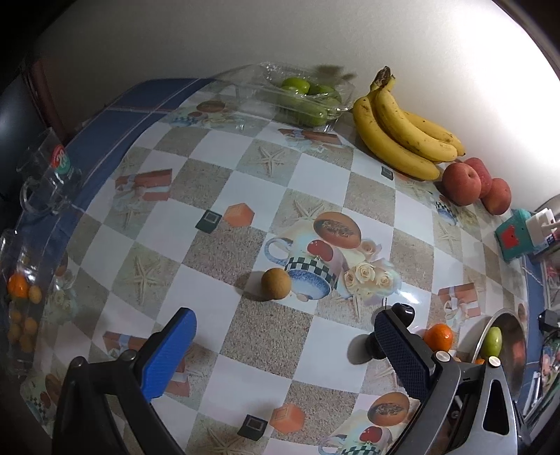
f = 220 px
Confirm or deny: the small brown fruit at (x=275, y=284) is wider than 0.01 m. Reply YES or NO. YES
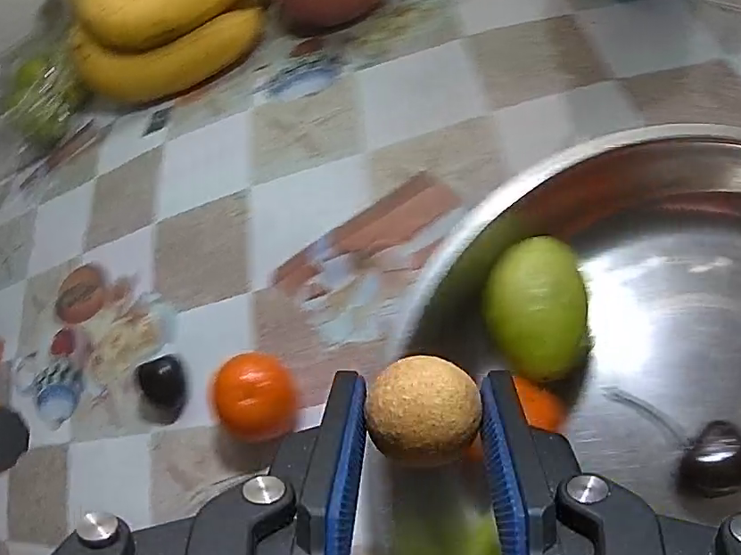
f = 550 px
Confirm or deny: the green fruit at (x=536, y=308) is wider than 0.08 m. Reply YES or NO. NO
